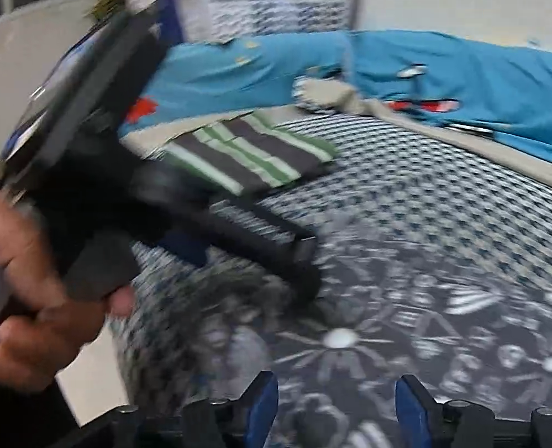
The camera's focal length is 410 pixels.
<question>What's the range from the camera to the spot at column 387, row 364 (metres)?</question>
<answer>roughly 0.201 m</answer>
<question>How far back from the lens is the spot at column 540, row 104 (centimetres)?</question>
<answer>roughly 49.4 cm</answer>
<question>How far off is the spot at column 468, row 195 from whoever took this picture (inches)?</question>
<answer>roughly 17.6 in</answer>
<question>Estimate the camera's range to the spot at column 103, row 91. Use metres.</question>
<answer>roughly 0.147 m</answer>
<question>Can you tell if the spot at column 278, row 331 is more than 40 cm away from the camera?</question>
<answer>no</answer>
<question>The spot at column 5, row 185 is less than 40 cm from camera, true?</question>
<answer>yes</answer>
